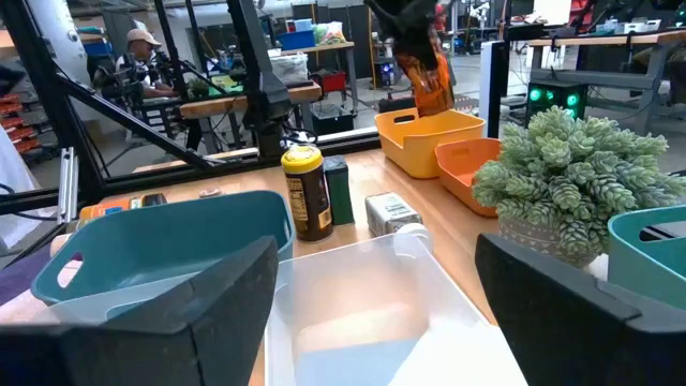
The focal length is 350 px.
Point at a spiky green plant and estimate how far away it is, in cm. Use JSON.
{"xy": [572, 175], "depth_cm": 27.9}
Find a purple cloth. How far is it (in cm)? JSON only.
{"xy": [17, 275], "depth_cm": 44.1}
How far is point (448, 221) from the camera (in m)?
0.45
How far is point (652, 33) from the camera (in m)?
2.21
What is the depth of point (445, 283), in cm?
24.7
